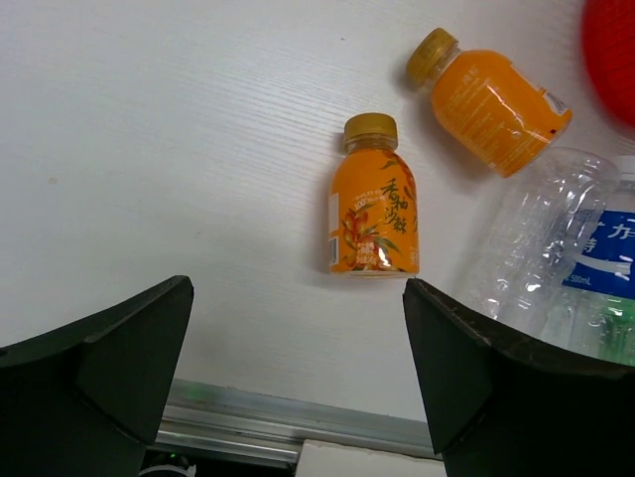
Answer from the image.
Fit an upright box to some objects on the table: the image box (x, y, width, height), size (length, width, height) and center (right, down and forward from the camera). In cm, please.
orange bottle: [328, 113, 91, 164]; [10.9, 5.5, 7.6]; [3.4, -3.2, 28.0] cm
orange bottle: [406, 28, 166, 149]; [10.9, 5.7, 7.1]; [11.4, -10.3, 29.2] cm

